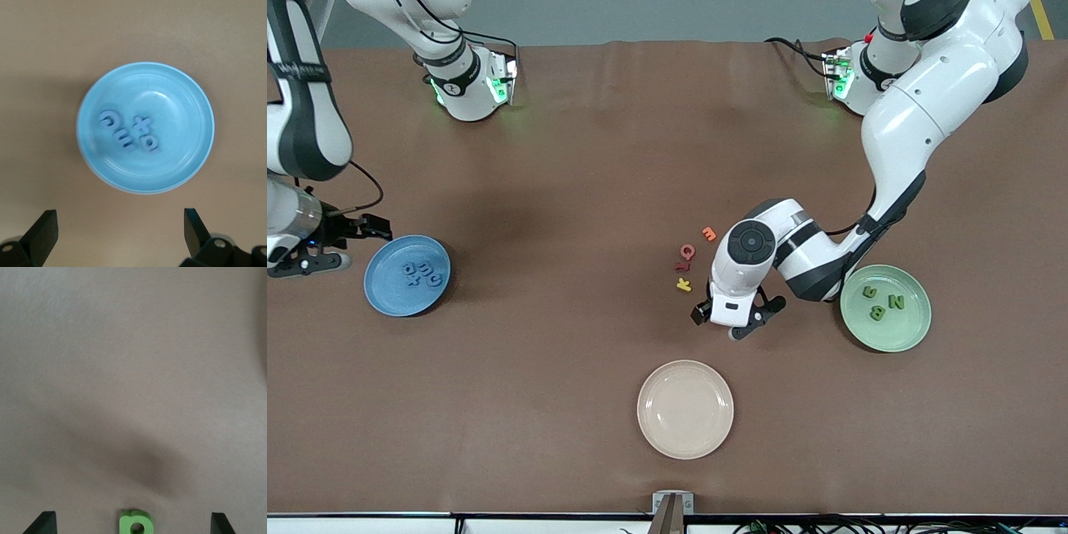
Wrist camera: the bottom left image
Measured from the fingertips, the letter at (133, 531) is 3 centimetres away.
